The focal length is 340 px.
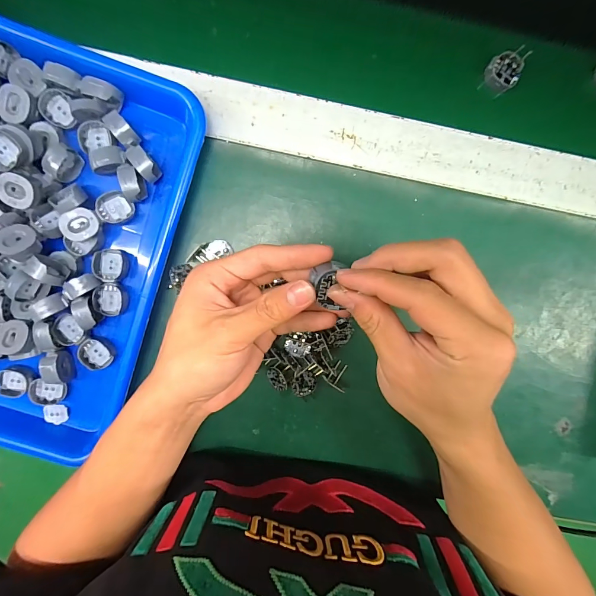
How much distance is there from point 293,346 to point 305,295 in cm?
13.5

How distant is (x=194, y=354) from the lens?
19.8 cm

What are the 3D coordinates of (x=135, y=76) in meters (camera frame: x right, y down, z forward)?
(-0.126, -0.171, 0.262)

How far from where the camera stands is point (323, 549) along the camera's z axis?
0.229 metres

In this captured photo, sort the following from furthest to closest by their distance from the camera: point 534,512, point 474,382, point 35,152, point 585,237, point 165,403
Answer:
1. point 585,237
2. point 35,152
3. point 534,512
4. point 165,403
5. point 474,382

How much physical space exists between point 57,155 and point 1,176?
0.041 meters

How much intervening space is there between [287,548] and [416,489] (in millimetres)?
160

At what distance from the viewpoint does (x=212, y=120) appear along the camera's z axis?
291 millimetres

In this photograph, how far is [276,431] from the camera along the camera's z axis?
32.8 centimetres

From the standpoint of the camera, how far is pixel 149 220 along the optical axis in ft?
0.991

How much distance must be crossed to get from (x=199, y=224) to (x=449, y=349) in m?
0.231

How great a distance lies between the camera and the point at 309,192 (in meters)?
0.304

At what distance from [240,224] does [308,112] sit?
113mm

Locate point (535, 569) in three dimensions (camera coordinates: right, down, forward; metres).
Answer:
(0.166, 0.190, 0.237)

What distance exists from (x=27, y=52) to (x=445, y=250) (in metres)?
0.343

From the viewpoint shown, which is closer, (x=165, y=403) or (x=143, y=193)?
(x=165, y=403)

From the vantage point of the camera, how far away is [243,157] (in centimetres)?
29.8

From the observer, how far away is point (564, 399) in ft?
1.079

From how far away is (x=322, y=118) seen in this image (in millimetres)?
293

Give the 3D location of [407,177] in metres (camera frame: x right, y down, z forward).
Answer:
(0.098, -0.108, 0.302)

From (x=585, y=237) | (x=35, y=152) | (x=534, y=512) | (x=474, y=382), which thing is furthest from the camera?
(x=585, y=237)

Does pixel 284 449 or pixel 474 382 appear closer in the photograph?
pixel 474 382
